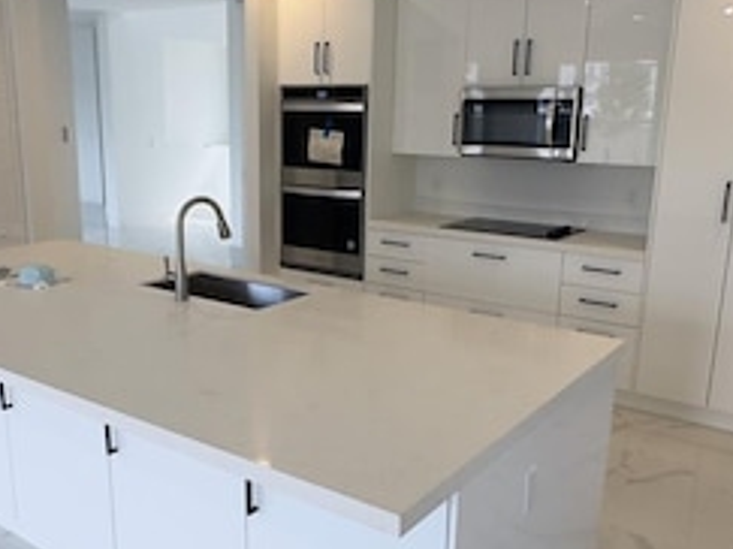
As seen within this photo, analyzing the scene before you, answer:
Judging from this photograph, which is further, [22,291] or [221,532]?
[22,291]

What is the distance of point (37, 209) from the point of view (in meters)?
4.56

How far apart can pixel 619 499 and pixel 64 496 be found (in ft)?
6.79

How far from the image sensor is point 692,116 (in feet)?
11.6

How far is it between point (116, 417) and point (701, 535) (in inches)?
87.0

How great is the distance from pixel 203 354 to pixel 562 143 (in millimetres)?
2603

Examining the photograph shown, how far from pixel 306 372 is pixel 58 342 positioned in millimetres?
709

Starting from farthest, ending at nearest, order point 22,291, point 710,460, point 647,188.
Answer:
1. point 647,188
2. point 710,460
3. point 22,291

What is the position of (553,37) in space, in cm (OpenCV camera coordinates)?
(91, -117, 393)

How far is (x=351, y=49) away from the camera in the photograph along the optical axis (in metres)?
4.39

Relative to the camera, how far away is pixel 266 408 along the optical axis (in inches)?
62.2

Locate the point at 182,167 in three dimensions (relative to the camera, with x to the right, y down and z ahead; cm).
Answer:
(-230, -130, 934)

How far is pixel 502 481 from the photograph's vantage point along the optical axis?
5.58ft

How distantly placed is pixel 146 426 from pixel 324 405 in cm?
37

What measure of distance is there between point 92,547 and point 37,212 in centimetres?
289

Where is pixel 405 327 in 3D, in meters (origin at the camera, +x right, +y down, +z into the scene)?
(0.11, 0.16, 2.26)

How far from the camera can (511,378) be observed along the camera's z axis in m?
1.83

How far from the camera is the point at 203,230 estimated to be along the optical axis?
880 centimetres

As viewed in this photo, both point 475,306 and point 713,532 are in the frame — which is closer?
point 713,532

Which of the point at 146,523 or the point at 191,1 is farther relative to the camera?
the point at 191,1

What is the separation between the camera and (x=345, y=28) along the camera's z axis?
440 centimetres

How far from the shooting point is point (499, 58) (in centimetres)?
410

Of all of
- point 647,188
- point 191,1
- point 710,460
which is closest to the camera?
point 710,460
